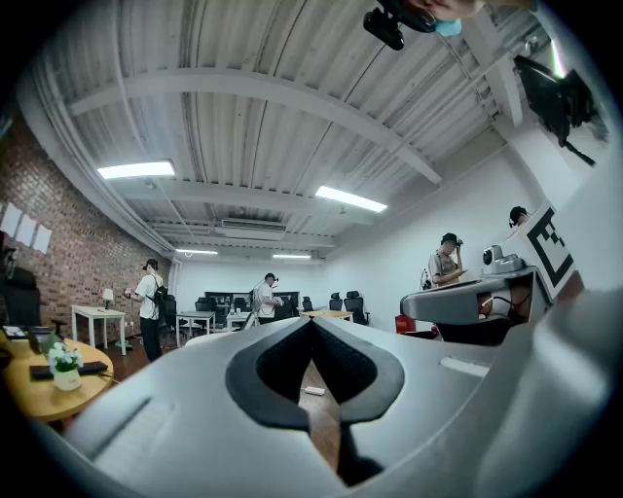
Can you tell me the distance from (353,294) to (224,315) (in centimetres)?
459.4

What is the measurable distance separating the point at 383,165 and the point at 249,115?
6.625 ft

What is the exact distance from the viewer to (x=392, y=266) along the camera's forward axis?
299.5cm

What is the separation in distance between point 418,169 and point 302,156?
1.71 meters

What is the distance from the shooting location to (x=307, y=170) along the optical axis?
214.2cm

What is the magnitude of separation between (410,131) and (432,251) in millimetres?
1985

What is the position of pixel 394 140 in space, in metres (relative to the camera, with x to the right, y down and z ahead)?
(0.955, -1.223, 1.356)

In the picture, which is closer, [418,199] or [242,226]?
[418,199]

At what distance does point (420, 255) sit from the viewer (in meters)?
2.43

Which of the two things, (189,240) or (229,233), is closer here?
(229,233)

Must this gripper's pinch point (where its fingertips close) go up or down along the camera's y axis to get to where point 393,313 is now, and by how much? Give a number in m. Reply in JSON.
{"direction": "down", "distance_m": 1.461}

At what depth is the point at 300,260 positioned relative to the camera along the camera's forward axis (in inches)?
214.20

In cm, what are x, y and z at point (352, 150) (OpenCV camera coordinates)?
(56.3, -133.4, 180.0)

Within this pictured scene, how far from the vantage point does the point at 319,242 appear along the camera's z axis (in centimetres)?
462.2

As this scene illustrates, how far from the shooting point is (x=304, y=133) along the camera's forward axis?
154.8 centimetres

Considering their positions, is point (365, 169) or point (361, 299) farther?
point (361, 299)

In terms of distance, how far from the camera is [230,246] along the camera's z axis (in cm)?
484.4

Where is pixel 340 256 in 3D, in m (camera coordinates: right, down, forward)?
(0.915, 0.356, 4.776)

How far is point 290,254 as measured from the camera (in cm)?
493.7

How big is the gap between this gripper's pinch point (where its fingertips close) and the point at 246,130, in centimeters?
210.9

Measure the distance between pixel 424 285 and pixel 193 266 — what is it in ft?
20.85

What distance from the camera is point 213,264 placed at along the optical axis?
4.66 metres

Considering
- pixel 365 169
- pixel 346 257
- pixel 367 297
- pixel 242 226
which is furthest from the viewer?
pixel 346 257

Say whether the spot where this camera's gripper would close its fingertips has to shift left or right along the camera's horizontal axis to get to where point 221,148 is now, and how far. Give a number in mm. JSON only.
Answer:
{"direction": "left", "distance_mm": 1215}

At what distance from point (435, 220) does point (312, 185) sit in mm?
2293

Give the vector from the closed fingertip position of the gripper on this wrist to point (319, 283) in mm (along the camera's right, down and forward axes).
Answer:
(298, 1551, 5935)

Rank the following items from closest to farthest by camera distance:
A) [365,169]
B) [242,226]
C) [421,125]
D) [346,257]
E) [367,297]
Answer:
1. [421,125]
2. [365,169]
3. [242,226]
4. [367,297]
5. [346,257]
